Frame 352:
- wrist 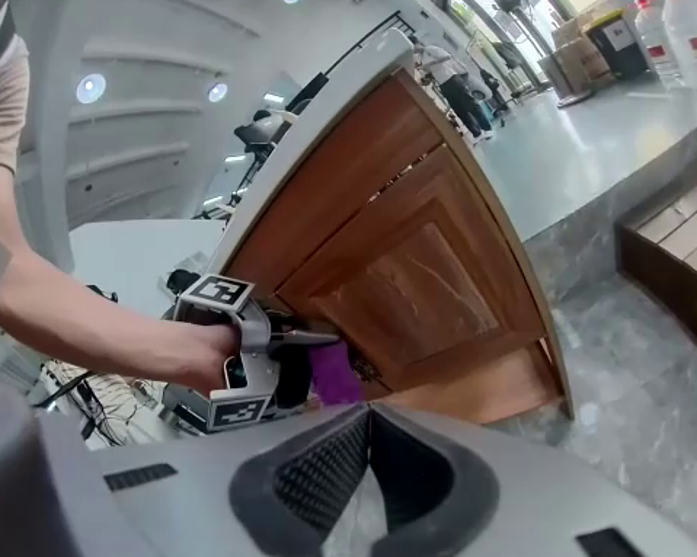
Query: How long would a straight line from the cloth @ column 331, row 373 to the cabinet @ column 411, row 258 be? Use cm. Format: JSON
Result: {"value_cm": 17.4}
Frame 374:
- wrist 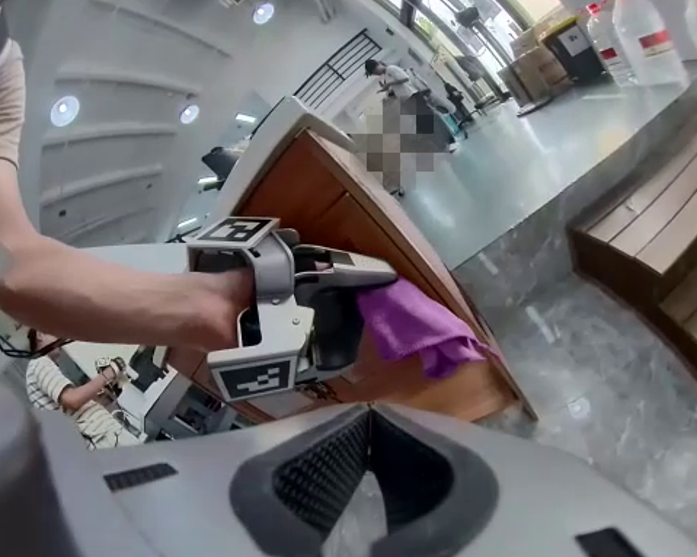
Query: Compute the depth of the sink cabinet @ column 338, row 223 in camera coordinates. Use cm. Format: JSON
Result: {"value_cm": 24.0}
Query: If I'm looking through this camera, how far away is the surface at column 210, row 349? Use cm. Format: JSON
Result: {"value_cm": 14.4}
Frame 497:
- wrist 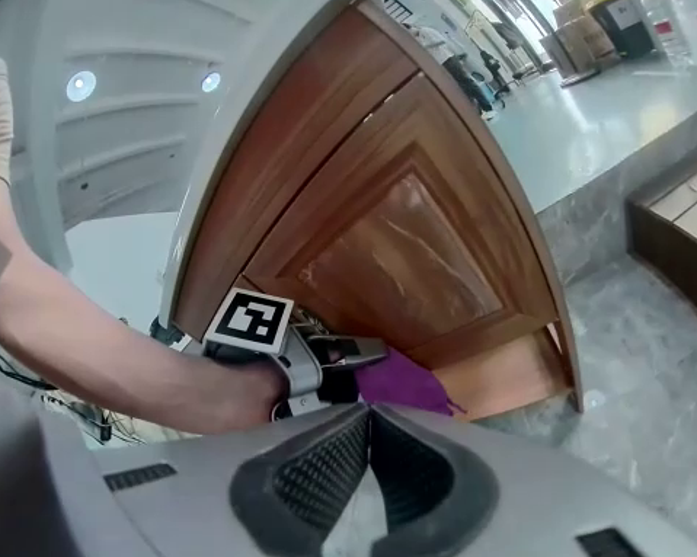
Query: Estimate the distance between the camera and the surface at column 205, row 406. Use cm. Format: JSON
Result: {"value_cm": 13.9}
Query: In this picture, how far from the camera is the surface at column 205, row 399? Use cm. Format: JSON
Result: {"value_cm": 14.0}
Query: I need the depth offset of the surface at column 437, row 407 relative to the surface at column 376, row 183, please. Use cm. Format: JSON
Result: {"value_cm": 6.5}
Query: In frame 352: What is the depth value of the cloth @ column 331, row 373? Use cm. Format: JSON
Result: {"value_cm": 26.6}
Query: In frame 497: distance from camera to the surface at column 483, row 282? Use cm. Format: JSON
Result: {"value_cm": 20.6}
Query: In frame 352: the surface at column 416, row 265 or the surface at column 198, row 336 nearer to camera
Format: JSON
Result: {"value": "surface at column 198, row 336"}
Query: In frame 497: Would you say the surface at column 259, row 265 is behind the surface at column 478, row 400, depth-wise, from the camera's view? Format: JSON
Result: {"value": false}
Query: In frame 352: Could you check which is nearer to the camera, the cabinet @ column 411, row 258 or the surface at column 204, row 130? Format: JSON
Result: {"value": "cabinet @ column 411, row 258"}
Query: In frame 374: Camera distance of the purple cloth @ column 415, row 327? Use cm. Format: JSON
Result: {"value_cm": 19.6}
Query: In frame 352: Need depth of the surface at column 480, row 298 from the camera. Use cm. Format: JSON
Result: {"value_cm": 24.5}
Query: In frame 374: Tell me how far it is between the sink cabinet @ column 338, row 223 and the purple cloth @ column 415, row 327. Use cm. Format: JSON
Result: {"value_cm": 13.7}
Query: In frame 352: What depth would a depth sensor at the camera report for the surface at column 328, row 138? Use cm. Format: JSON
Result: {"value_cm": 19.7}
